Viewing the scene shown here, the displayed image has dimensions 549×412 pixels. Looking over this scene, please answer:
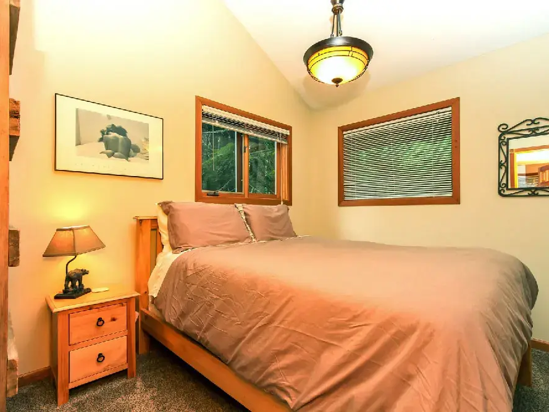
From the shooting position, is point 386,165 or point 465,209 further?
point 386,165

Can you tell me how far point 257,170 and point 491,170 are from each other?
7.26 feet

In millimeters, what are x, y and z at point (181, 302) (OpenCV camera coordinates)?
(-528, 553, 1670)

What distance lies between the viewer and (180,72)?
2516mm

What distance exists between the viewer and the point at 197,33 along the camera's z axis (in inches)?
104

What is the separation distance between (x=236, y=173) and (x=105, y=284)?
5.23ft

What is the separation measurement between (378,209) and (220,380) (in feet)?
7.85

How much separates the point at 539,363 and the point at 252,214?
235 cm

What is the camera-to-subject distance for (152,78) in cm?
234

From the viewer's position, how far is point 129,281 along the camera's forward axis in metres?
2.18

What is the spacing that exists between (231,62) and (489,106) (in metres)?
2.39

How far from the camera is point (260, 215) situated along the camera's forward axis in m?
2.61

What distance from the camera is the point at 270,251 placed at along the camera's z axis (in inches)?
75.3

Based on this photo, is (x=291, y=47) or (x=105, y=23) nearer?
(x=105, y=23)

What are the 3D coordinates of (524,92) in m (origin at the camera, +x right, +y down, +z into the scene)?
(2.03, -0.92, 2.37)

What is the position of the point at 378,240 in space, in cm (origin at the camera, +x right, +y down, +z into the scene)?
(113, 37, 316)

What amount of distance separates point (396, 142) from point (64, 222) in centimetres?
303

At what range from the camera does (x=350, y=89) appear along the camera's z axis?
3345mm

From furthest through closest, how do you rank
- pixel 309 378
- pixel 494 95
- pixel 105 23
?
pixel 494 95
pixel 105 23
pixel 309 378

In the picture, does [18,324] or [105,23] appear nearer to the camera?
[18,324]

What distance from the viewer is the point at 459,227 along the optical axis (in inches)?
105

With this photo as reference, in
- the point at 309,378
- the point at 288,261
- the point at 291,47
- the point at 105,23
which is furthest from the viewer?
the point at 291,47

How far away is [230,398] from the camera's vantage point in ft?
5.17
